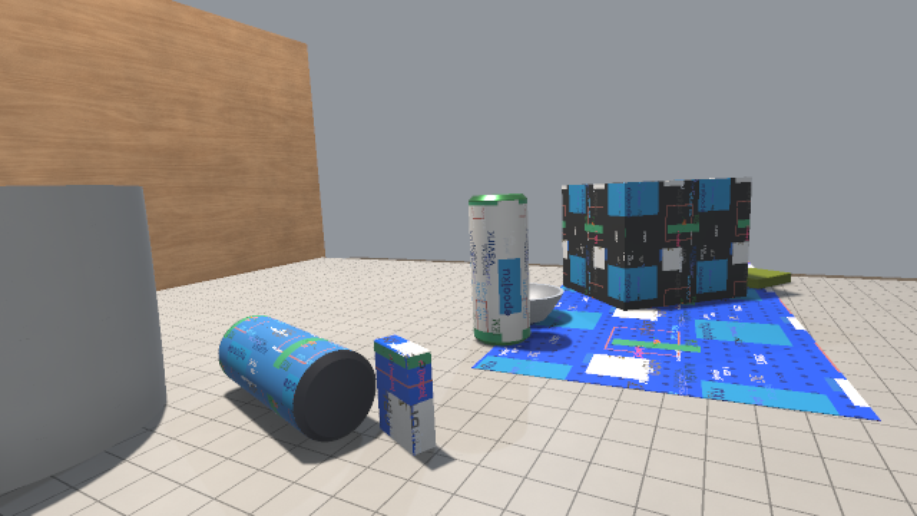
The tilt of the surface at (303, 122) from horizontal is 90 deg.
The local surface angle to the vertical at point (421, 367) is 0 deg.
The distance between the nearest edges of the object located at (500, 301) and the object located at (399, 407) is 5.7 inches.
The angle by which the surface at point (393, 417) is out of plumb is 0 deg.
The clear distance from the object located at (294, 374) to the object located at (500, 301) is 5.7 inches.
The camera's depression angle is 8 deg.
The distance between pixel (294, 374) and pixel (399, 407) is 2.4 inches.
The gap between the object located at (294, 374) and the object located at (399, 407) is 0.2 inches.
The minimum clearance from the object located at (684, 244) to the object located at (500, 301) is 5.2 inches.
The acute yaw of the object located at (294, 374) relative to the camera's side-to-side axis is 46 deg.
